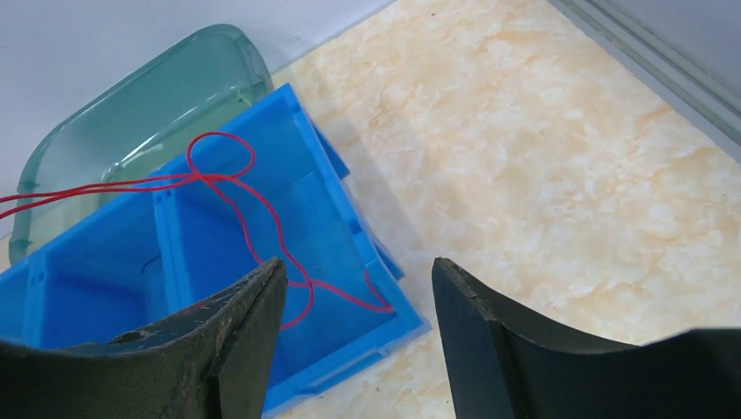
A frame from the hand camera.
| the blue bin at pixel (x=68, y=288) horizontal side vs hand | Left. |
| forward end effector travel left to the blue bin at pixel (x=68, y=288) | 4.0 in. |
